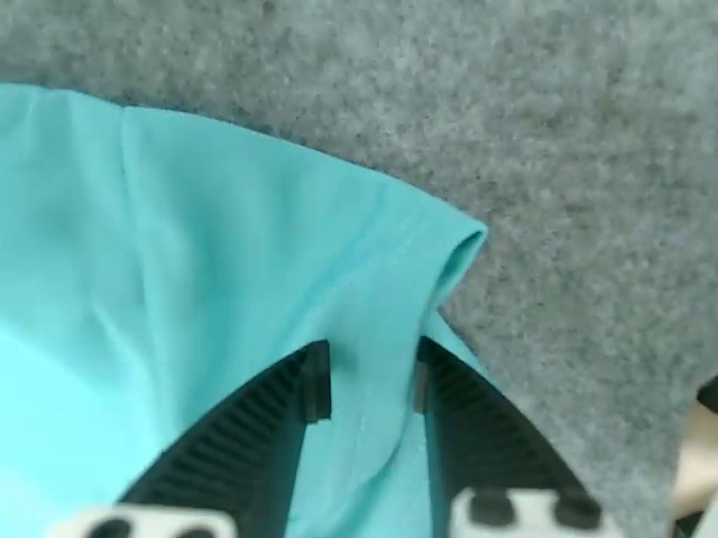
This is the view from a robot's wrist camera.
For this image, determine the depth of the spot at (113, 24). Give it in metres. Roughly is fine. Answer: Depth: 0.14 metres.
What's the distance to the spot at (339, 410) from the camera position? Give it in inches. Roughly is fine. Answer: It's about 6 inches away.
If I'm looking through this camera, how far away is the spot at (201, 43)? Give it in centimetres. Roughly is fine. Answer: Its depth is about 14 centimetres.
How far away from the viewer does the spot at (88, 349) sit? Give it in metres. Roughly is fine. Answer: Maybe 0.15 metres.
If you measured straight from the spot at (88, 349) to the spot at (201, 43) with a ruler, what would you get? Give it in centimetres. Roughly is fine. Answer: roughly 9 centimetres
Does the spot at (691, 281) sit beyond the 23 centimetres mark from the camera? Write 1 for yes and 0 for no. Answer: 0
